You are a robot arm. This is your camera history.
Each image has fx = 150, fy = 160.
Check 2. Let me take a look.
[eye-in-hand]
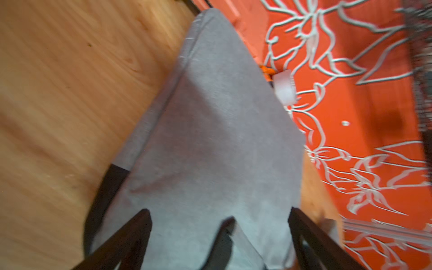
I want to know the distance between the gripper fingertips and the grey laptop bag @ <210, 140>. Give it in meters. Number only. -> 0.094
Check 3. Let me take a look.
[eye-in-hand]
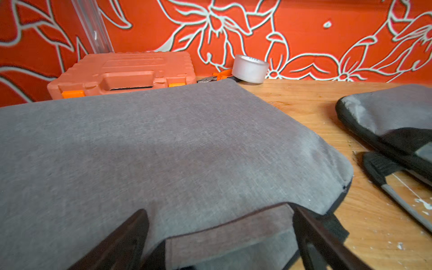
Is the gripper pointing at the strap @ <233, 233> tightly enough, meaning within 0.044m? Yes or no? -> yes
